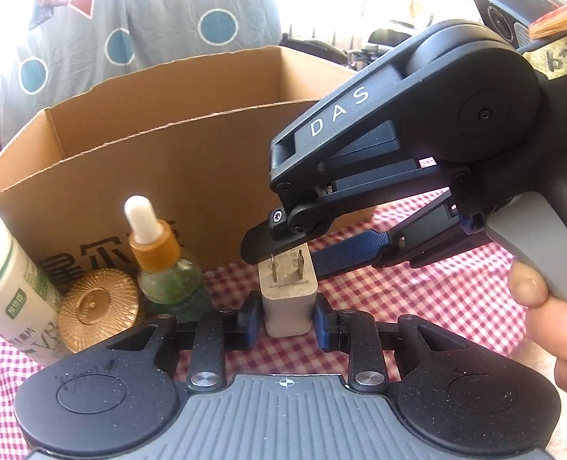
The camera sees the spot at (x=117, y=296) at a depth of 5 inches.
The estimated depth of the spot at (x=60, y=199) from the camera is 4 inches.
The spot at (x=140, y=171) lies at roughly 5 inches from the camera.
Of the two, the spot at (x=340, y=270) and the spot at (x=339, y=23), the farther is the spot at (x=339, y=23).
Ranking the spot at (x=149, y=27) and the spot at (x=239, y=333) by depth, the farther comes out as the spot at (x=149, y=27).
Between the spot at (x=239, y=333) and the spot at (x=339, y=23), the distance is 70 inches.
